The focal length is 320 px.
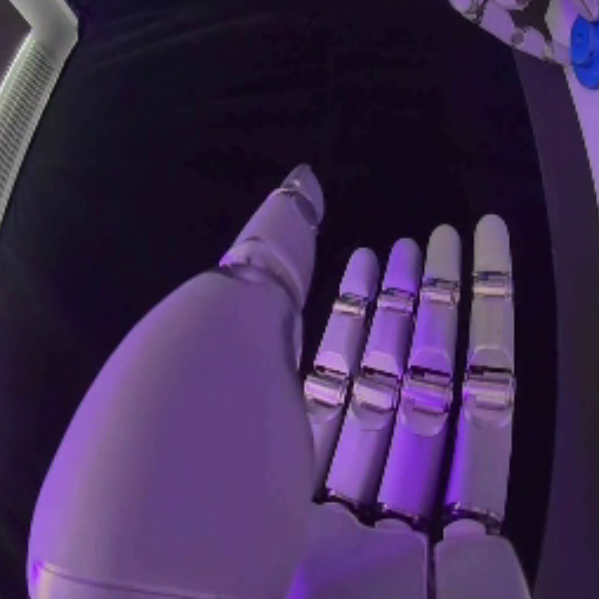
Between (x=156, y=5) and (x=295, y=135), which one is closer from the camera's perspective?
(x=295, y=135)

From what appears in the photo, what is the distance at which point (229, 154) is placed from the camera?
78.6cm

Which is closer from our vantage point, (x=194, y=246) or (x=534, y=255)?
(x=534, y=255)

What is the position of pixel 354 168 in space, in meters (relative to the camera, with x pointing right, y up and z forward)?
(0.131, 0.241, 0.726)

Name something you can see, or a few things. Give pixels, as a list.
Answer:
- gear [595,43]

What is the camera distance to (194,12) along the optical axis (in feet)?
3.248

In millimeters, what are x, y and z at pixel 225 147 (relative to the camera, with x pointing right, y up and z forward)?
(-188, 319, 794)

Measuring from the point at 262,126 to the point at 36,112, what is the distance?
110.0 centimetres

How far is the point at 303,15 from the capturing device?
0.889 metres

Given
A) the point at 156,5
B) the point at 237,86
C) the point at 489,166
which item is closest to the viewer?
the point at 489,166

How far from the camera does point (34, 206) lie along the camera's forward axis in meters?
0.881

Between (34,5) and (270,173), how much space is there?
56.07 inches

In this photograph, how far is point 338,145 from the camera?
29.42 inches

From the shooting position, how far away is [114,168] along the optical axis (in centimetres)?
84.7

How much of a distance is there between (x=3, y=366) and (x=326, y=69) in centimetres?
121.3

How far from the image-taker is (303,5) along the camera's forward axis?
902 mm

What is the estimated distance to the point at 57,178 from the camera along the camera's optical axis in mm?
891

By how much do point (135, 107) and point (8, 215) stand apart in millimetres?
628
